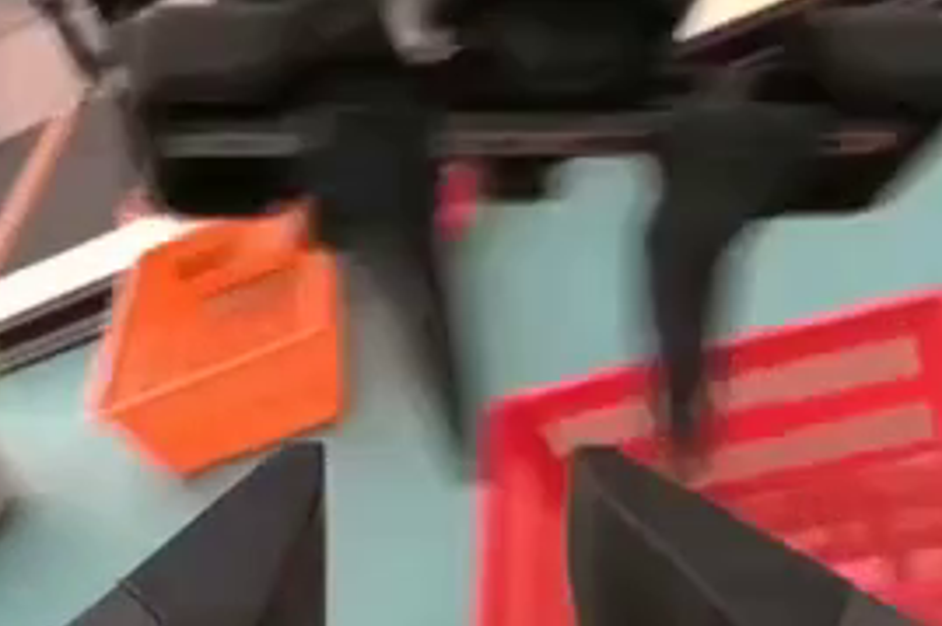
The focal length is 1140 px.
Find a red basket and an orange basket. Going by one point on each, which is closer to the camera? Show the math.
Red basket: pixel (884, 463), depth ≈ 36.7 cm
Orange basket: pixel (246, 382), depth ≈ 51.4 cm
Compare the depths: 36.7 < 51.4
Closer: red basket
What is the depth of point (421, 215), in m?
0.248
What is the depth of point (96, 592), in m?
0.495
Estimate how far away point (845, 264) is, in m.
0.459
